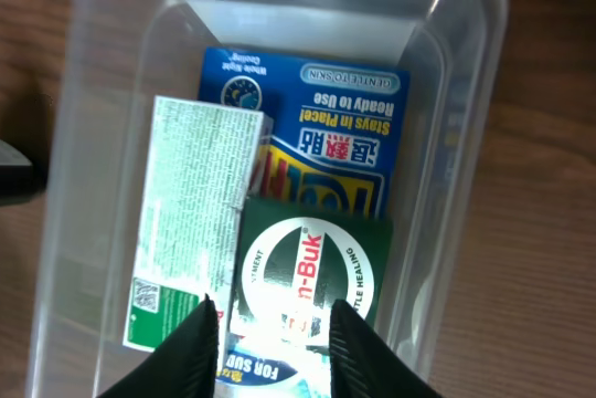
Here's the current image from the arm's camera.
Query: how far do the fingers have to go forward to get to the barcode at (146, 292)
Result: About 6cm
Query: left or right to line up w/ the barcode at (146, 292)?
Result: Left
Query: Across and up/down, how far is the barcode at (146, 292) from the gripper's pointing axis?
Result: Left 6cm, down 3cm
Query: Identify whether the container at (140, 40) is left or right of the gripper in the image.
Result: Left
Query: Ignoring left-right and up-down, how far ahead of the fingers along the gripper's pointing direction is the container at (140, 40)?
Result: About 17cm
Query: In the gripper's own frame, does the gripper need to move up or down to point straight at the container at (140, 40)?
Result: Up
